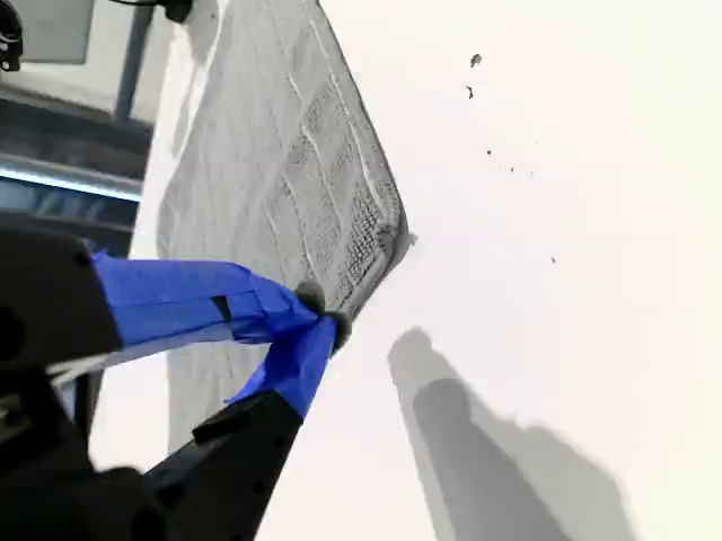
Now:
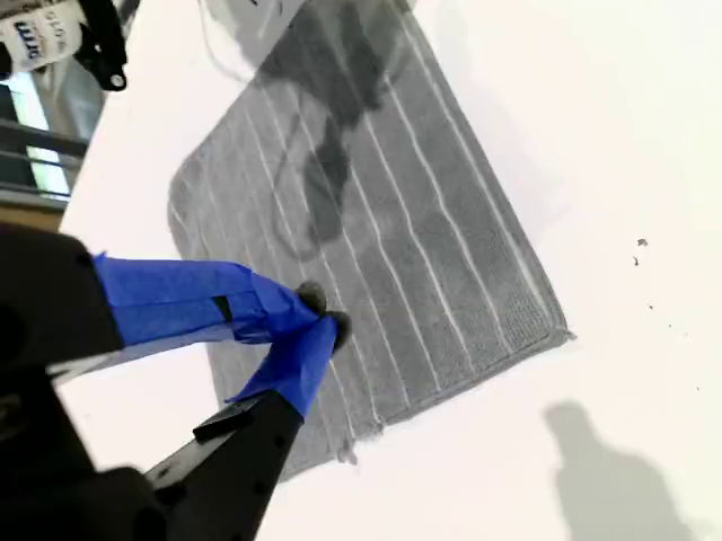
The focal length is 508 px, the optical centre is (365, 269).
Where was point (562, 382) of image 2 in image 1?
[406, 307]
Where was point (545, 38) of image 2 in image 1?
out of view
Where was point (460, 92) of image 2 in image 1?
out of view
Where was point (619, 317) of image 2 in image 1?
[459, 186]
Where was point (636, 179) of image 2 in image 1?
out of view
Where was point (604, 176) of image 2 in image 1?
out of view
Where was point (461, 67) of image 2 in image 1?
out of view
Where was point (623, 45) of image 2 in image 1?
out of view
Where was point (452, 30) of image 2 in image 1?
out of view
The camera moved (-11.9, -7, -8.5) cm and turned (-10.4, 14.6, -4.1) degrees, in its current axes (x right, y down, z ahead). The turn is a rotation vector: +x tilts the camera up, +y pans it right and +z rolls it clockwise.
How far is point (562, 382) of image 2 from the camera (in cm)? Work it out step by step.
Match in image 1: (406, 307)
Lens distortion: small
With the camera's turn undone = (406, 307) rotated by (10.4, -14.6, 4.1) degrees = (276, 212)
Parallax in x = 276 − 562 = -286 px
Pixels from centre = 276 − 365 = -89 px
Depth = (focal length × move right − pixels from centre × move ahead) / parallax = (508 × (-11.9) − (-89) × (-8.5)) / (-286) = (-6045.2 − 756.5) / (-286) = -6801.7 / (-286) = 23.8 cm
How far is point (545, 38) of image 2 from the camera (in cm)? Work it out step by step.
Match in image 1: out of view, so can't triangulate
Depth ≈ 25.5 cm
